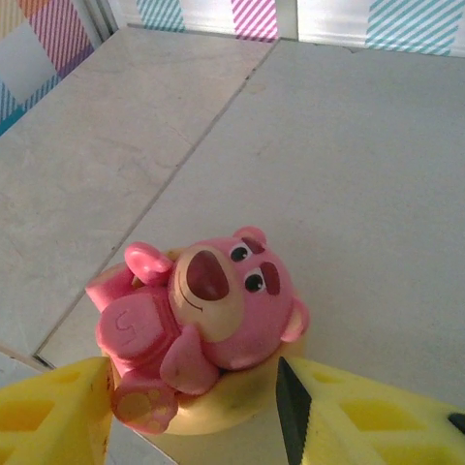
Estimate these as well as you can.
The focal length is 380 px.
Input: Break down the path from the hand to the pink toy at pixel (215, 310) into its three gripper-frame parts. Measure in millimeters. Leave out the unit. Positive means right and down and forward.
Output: [5, -14, 9]
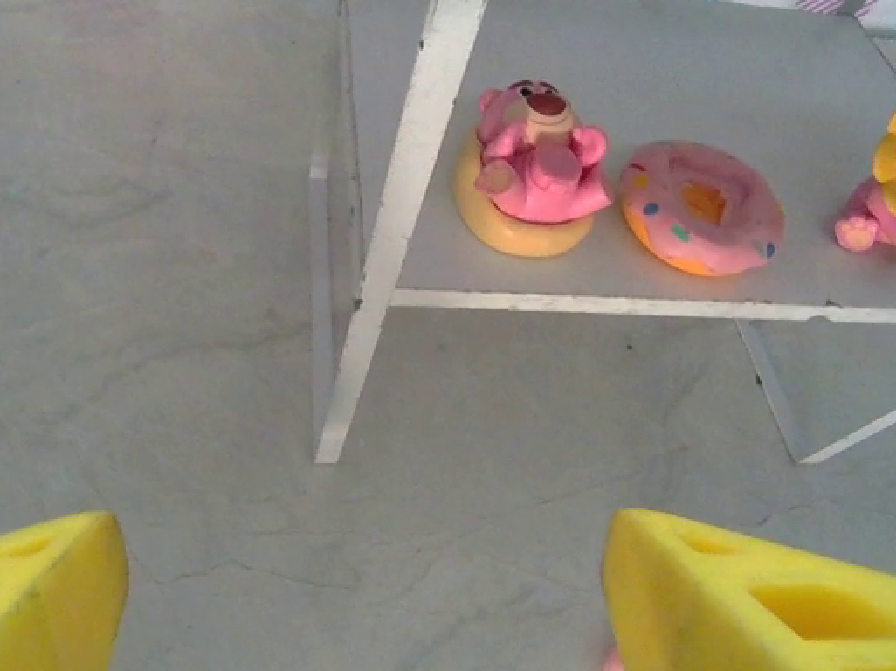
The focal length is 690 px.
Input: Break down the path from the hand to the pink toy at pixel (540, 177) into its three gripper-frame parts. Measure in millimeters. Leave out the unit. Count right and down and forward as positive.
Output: [59, -7, 150]
